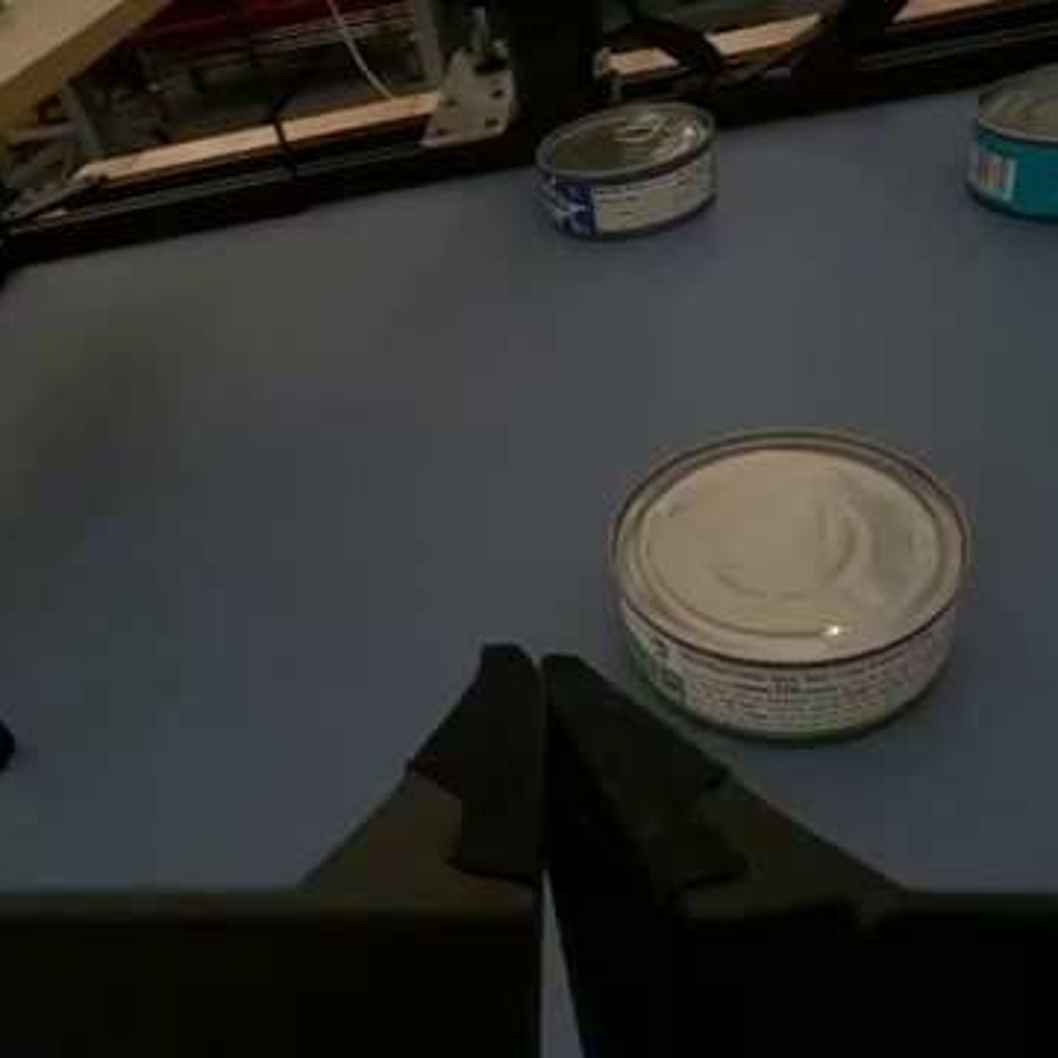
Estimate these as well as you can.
If the gripper is at the image centre, which way, right or left, must it move in the image to reach the barcode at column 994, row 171? -> right
After the wrist spins the camera 360 degrees about its viewing axis, where does the barcode appear, left or right? -> right
